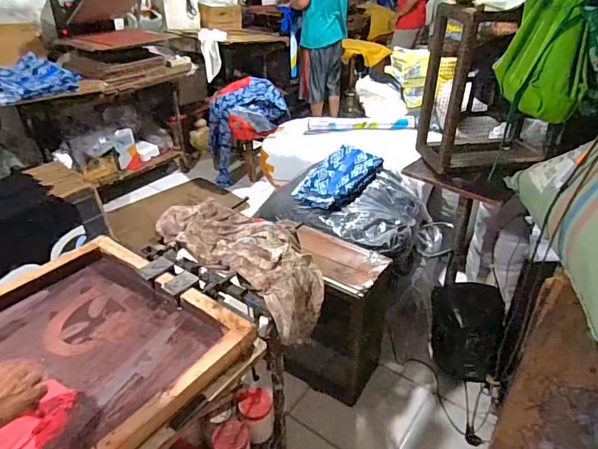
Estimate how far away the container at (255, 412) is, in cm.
134.9
